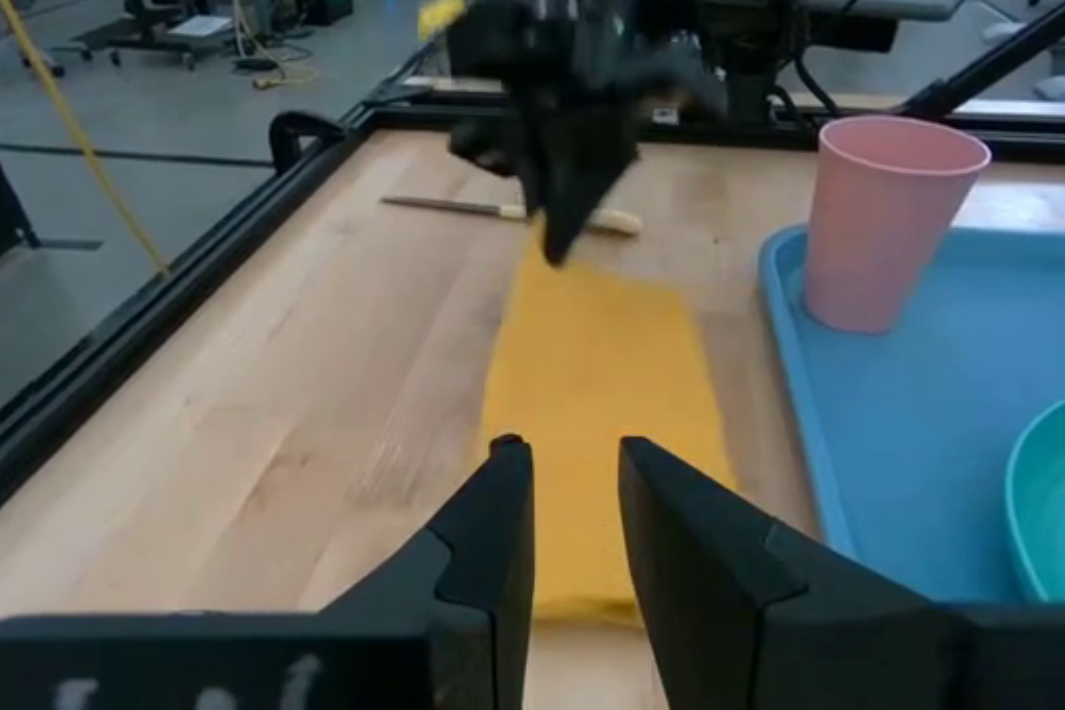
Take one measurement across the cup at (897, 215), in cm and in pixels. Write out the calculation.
Physical span: about 12.0 cm
Endpoints: (884, 331), (908, 119)
Span in pixels = sqrt((908 - 884)^2 + (331 - 119)^2) = 213 px
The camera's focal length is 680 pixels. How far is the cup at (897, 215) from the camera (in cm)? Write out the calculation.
Distance = focal length * physical span / span in pixels = 680 * 12.0 / 213 = 38.3 cm
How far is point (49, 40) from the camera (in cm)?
397.9
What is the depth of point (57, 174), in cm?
277.1
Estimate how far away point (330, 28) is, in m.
4.456
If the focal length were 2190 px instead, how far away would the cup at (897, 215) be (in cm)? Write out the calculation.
Distance = focal length * physical span / span in pixels = 2190 * 12.0 / 213 = 123.4 cm
